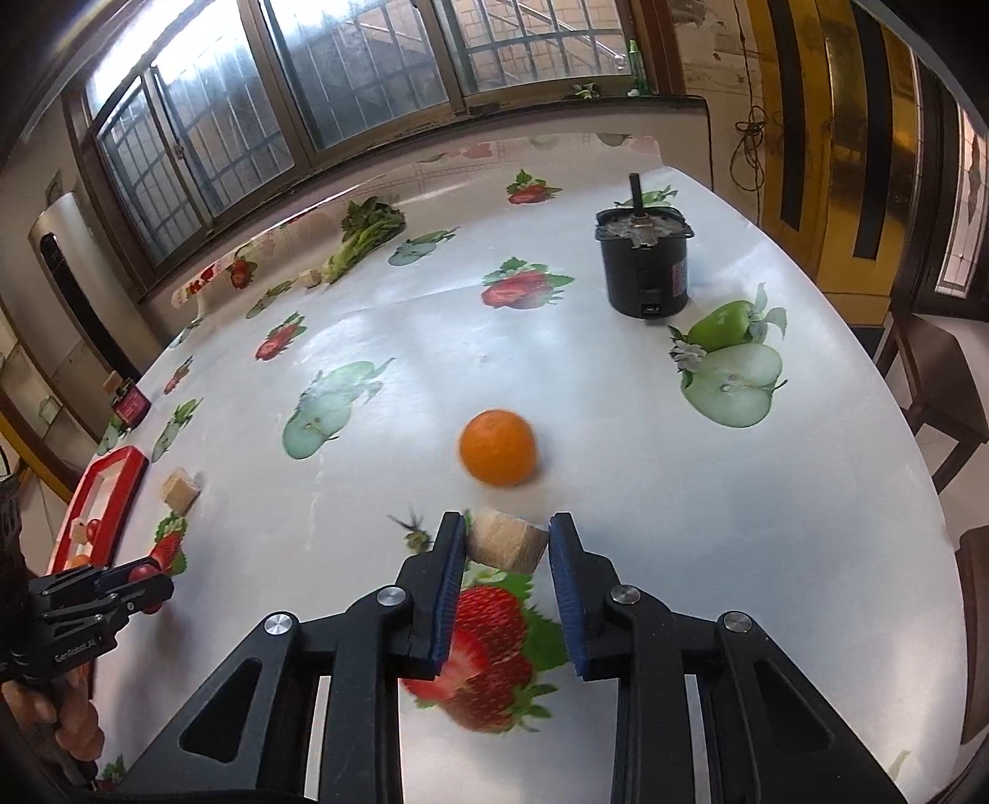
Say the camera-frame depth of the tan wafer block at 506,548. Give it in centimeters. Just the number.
10.9

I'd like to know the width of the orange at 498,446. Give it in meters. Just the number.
0.036

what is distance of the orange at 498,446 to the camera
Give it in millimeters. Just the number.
159

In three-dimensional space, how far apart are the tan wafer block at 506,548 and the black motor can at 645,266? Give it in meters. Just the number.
0.183

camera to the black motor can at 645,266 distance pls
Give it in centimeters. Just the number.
20.4

